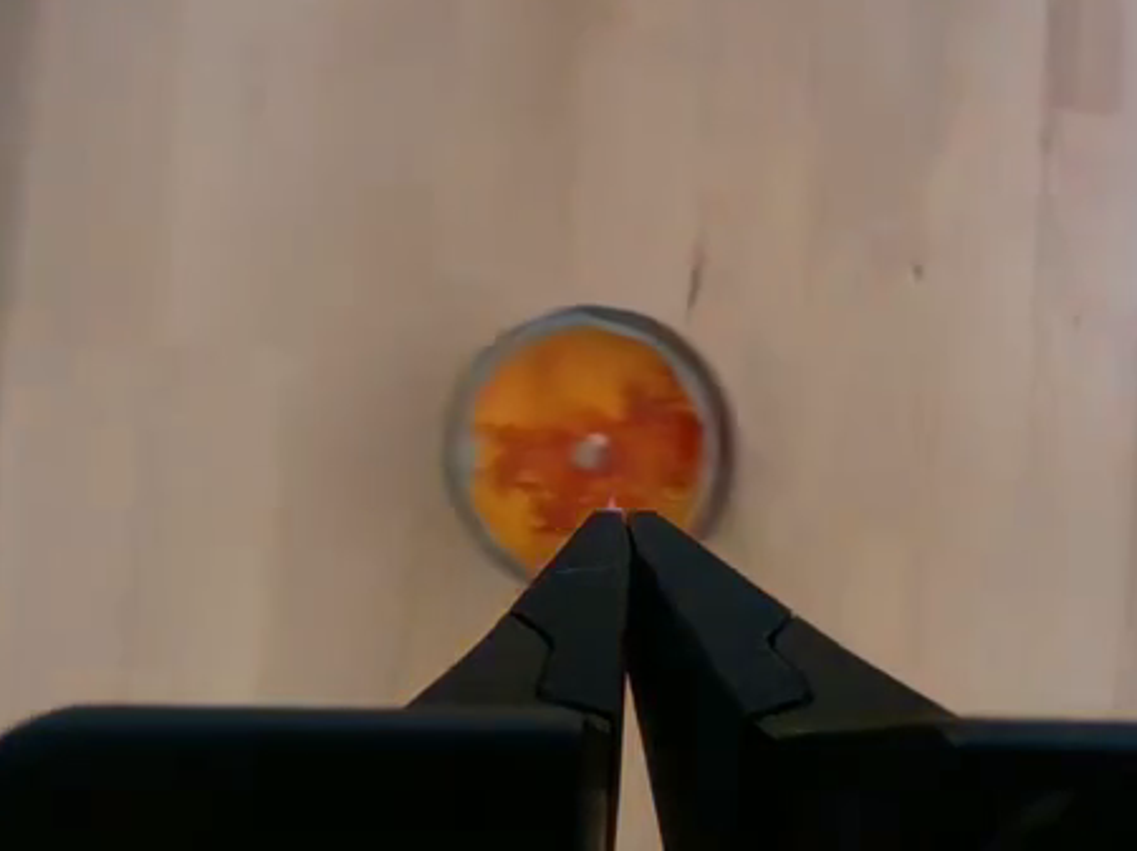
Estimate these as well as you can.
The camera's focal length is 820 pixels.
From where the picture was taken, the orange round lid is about 218 mm away.
